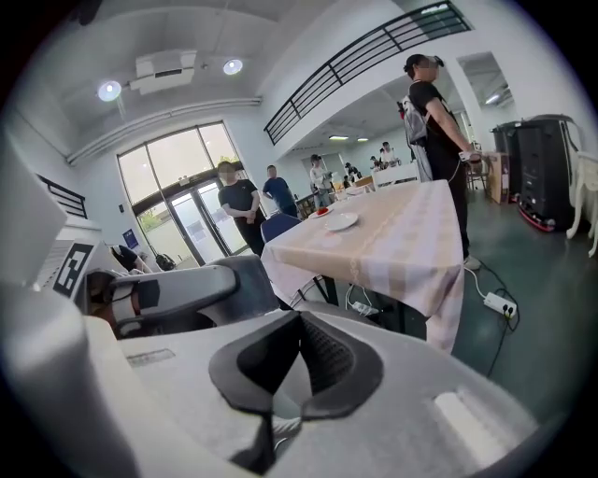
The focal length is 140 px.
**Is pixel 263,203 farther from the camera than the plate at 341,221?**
yes

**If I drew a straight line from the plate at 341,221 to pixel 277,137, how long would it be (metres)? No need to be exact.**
Taking depth into account, the plate at 341,221 and pixel 277,137 are 5.04 metres apart.

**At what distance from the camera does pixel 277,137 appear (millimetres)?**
The distance from the camera to pixel 277,137 is 4143 millimetres.

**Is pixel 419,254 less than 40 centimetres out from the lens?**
yes

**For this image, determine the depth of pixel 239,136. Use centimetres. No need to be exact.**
Measured from the camera, pixel 239,136 is 369 centimetres away.

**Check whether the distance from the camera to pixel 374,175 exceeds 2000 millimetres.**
no

